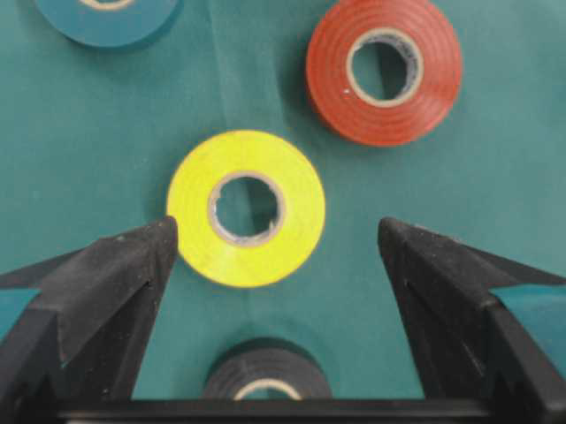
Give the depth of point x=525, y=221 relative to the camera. That's 29.4 cm.
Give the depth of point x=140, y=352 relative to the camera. That's 13.3 cm.
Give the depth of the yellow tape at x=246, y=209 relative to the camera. That's 28.7 cm.
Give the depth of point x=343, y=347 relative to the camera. That's 29.3 cm.
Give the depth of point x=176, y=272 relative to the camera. That's 28.7 cm.
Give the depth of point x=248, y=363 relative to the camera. That's 27.5 cm.
